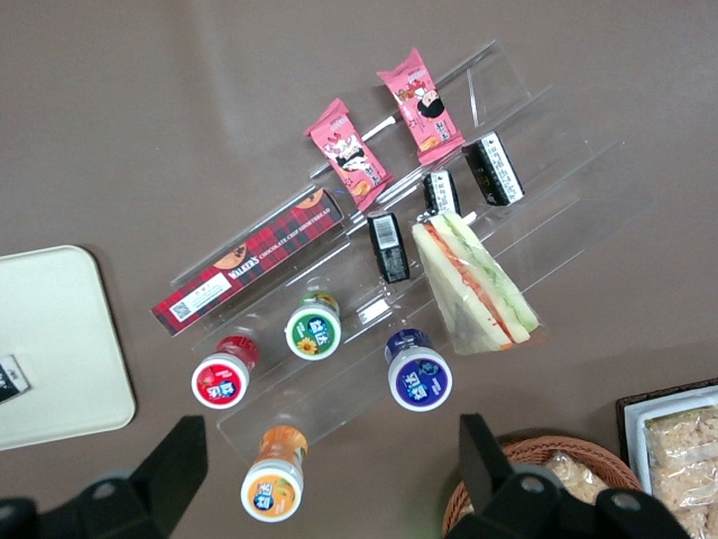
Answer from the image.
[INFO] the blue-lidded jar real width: 5.1 cm
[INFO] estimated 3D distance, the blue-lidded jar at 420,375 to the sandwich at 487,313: 7.9 cm
